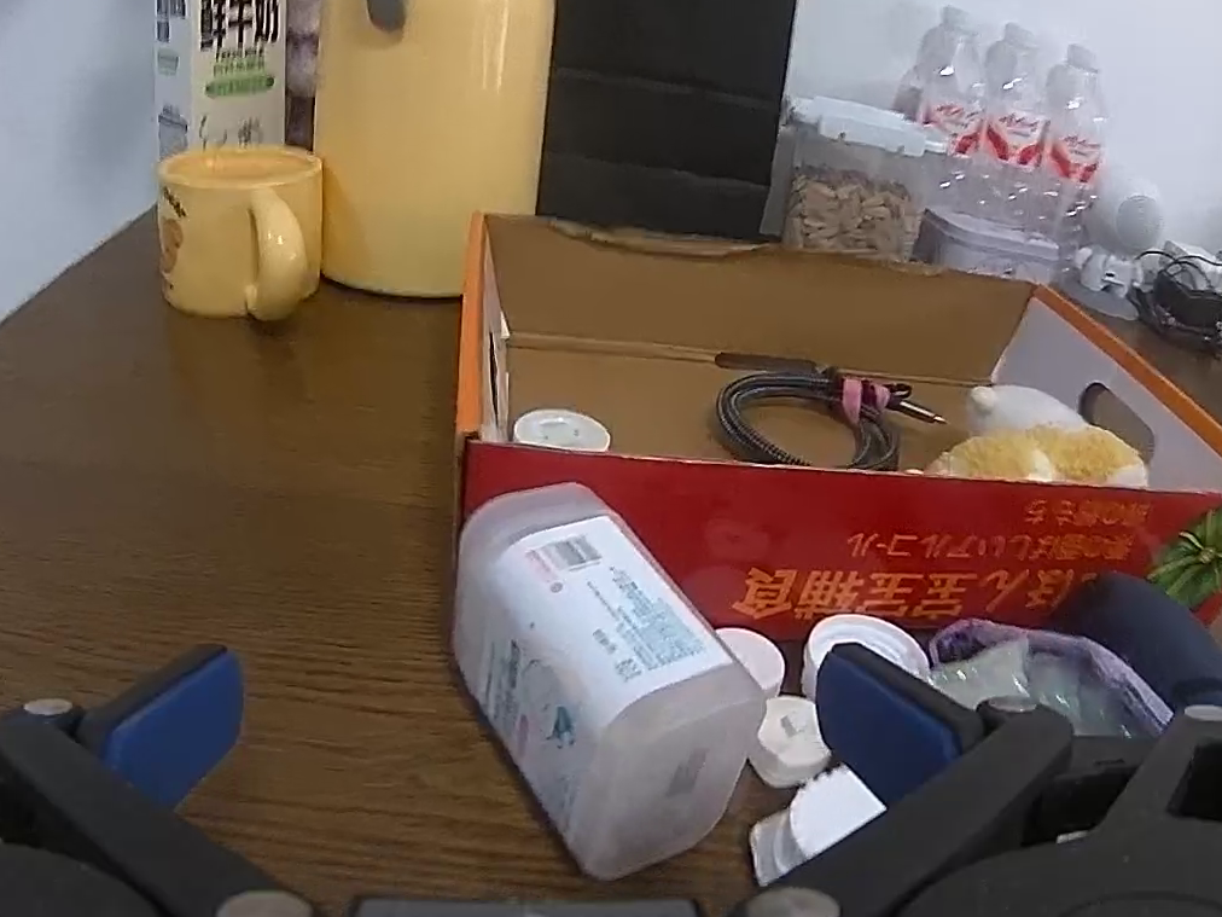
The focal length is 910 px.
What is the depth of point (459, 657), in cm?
25.2
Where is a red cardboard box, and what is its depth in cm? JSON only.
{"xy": [621, 328], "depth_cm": 47.4}
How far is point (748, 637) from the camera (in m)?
0.276
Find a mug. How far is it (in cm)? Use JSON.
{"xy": [238, 213], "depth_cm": 44.7}
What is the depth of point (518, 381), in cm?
44.0
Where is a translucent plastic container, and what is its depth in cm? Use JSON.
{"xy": [614, 698], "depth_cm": 18.1}
